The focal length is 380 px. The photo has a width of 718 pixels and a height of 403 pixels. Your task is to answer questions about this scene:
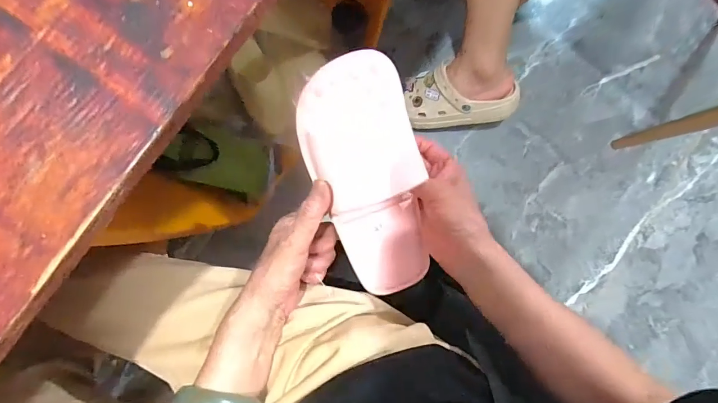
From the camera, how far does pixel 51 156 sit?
0.174 metres

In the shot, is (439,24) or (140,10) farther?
(439,24)

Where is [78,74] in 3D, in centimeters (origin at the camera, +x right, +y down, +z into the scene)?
(-13.1, -5.9, 17.6)

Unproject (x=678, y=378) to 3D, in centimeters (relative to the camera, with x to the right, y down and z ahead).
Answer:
(72.7, 40.2, 85.7)

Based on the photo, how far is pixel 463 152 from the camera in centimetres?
84.9

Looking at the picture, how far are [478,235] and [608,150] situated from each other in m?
0.739

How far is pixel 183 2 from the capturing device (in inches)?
7.07

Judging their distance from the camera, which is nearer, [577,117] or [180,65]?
[180,65]

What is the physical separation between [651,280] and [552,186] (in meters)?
0.312

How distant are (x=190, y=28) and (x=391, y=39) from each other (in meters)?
0.819

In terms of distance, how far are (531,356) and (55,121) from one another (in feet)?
1.197

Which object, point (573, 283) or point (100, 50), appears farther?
point (573, 283)

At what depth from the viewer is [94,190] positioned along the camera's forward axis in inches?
6.90

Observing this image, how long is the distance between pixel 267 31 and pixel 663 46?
0.931 meters

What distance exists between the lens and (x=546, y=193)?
0.869m

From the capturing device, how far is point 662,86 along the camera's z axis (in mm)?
898

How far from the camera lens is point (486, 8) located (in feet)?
2.001

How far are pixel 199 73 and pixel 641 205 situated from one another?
101.2 cm

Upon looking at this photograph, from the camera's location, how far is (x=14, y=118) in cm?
17.3

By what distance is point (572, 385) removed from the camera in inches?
11.89

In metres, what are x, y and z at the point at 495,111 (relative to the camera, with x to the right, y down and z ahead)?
(0.267, -0.177, 0.741)
